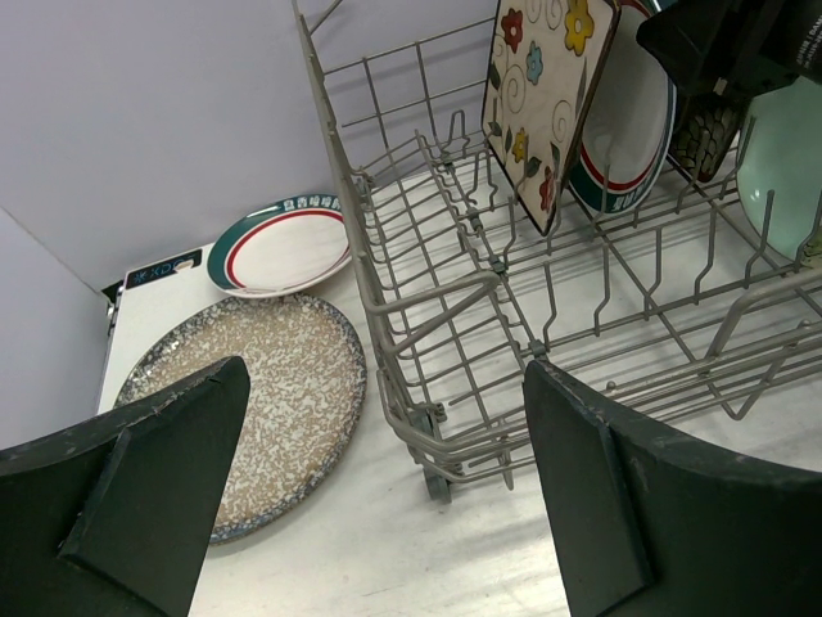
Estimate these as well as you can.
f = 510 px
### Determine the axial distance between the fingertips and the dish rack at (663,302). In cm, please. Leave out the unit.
22.4

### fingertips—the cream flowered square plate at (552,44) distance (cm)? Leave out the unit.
40.2

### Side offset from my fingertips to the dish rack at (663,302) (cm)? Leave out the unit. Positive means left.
-24.9

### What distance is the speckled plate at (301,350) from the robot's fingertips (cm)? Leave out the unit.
39.1

